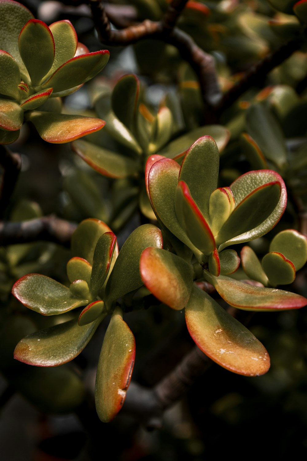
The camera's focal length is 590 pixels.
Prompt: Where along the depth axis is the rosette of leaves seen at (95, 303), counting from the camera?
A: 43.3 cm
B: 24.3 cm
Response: B: 24.3 cm

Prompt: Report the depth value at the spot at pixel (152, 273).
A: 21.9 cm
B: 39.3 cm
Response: A: 21.9 cm

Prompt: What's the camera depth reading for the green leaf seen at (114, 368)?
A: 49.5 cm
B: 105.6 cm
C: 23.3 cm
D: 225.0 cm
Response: C: 23.3 cm

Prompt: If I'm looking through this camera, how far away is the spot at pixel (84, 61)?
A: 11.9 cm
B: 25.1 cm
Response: B: 25.1 cm

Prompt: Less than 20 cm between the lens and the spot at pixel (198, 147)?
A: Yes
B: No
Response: B: No

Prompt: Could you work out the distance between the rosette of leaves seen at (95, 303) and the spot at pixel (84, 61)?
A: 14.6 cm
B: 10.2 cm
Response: B: 10.2 cm

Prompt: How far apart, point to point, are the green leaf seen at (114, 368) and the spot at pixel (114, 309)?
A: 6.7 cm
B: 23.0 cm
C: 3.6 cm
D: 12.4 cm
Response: C: 3.6 cm

